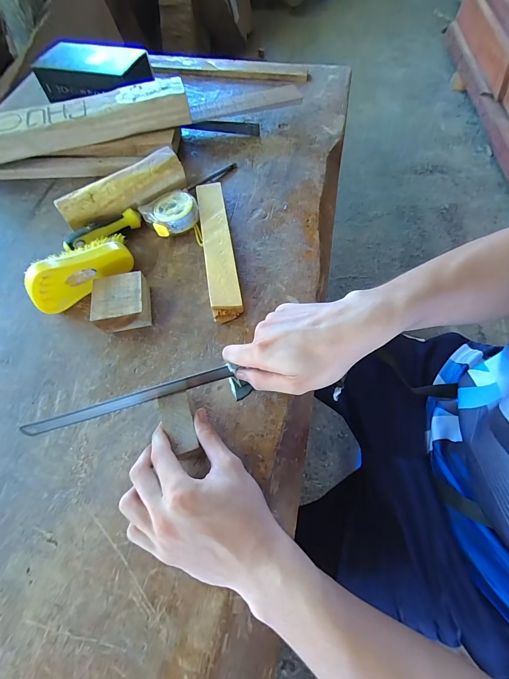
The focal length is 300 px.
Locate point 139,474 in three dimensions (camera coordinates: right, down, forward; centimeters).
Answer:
(-9.6, 11.2, 24.7)

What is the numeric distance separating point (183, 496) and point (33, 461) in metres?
0.186

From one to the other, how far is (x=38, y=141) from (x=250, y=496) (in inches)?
22.74

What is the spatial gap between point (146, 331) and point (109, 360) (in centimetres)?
5.3

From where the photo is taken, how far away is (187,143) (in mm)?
523

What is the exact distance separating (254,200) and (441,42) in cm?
241.3

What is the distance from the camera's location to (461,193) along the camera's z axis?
137.3cm

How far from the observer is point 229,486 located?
241 mm

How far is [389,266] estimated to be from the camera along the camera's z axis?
4.045 ft

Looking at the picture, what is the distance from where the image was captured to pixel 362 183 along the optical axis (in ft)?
4.641

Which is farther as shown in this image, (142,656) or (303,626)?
(142,656)

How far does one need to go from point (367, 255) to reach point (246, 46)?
1798mm

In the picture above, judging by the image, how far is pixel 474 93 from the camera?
1.479 m

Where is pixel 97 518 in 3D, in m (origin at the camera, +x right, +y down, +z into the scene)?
(-0.147, 0.167, 0.278)

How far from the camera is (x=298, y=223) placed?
0.429m

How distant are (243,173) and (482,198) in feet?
4.621

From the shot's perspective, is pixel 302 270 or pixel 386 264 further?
pixel 386 264

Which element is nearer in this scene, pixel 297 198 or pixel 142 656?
pixel 142 656

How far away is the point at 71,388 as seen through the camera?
335mm

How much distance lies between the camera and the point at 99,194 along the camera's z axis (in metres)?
0.396

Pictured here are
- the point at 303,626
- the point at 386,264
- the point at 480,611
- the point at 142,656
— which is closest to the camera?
the point at 303,626

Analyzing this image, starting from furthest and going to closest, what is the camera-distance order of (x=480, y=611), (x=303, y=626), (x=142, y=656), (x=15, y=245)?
1. (x=15, y=245)
2. (x=480, y=611)
3. (x=142, y=656)
4. (x=303, y=626)

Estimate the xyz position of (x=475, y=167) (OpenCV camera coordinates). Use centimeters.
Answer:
(105.0, -81.6, 141.9)
